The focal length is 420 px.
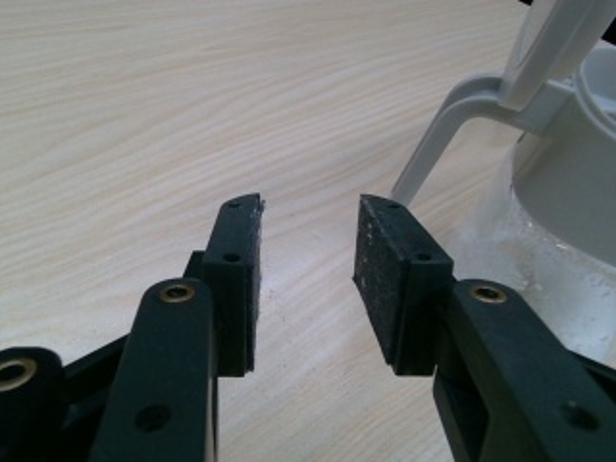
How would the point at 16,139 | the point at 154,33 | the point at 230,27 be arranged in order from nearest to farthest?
the point at 16,139 → the point at 154,33 → the point at 230,27

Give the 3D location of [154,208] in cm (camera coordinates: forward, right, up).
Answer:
(20.4, -7.7, 1.1)

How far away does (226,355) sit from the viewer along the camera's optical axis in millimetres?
85

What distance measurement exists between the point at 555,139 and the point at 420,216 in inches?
4.20

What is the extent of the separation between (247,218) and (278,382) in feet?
0.281

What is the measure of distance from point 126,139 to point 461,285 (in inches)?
8.38

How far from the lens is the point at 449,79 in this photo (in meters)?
0.350

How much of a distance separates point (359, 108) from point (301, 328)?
18.0 centimetres

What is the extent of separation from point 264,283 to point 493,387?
0.135 meters

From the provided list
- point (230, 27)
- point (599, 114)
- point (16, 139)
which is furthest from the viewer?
point (230, 27)

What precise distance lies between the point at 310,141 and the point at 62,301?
16.5 centimetres

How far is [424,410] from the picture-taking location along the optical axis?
0.536 feet

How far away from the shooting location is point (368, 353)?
17.5cm

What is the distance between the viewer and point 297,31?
362mm

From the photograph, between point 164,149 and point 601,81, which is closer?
point 601,81

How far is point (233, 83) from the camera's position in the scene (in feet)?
0.953

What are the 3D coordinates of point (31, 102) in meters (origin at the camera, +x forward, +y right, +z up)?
(0.240, -0.166, 0.077)

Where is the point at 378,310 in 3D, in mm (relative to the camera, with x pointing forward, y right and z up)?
(98, 16, -18)

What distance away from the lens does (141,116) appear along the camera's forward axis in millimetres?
249

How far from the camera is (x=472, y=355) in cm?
6.8

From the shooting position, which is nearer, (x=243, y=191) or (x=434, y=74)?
(x=243, y=191)

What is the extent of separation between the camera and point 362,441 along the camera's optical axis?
15.1cm

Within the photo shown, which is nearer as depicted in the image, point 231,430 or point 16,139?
point 231,430
